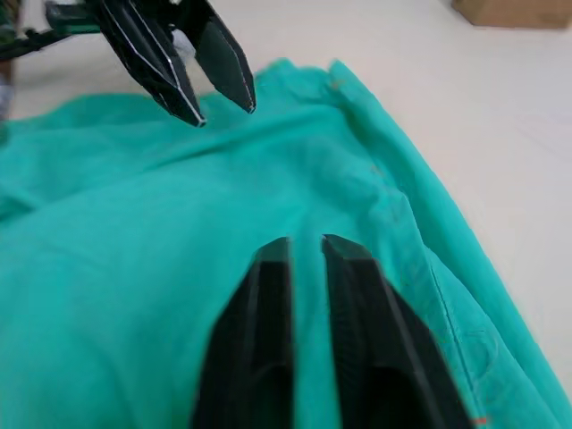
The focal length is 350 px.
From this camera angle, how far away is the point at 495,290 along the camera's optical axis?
0.147 meters

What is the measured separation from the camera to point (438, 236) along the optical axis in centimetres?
17.5

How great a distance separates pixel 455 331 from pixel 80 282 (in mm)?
158

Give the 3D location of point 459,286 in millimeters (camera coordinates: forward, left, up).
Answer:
(152, -76, -33)

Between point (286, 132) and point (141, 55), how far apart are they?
0.116 meters

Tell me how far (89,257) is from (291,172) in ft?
0.398

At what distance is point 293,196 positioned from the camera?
206 millimetres

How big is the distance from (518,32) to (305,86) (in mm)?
294

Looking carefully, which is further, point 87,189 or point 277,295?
point 87,189

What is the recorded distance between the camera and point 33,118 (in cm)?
22.9

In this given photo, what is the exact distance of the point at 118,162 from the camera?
8.06 inches

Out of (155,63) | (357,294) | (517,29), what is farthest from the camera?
(517,29)

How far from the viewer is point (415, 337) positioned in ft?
0.209

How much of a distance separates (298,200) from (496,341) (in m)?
0.117

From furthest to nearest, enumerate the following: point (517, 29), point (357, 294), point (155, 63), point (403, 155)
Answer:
point (517, 29)
point (403, 155)
point (155, 63)
point (357, 294)

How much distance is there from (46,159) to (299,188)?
0.485 ft

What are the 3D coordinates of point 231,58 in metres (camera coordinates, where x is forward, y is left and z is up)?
(0.183, 0.028, 0.081)

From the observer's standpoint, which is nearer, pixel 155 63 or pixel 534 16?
pixel 155 63

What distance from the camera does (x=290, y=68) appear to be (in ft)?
0.907

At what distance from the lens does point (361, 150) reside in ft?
0.780

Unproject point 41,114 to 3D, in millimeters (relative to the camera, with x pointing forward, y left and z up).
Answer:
(234, 166, 66)

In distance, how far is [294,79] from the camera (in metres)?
0.267

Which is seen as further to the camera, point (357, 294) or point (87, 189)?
point (87, 189)
